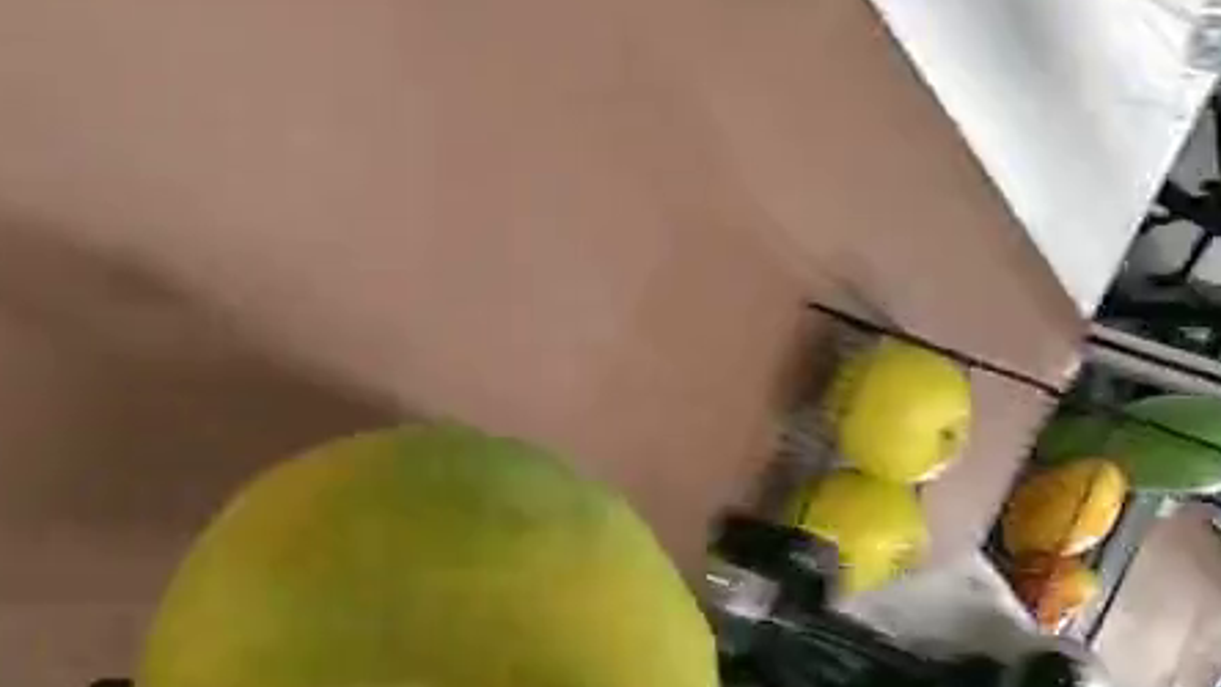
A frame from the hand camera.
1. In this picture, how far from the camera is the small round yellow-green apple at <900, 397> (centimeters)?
81.3
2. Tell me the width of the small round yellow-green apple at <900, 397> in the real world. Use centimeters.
10.7
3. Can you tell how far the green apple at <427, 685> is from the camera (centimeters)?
12.0
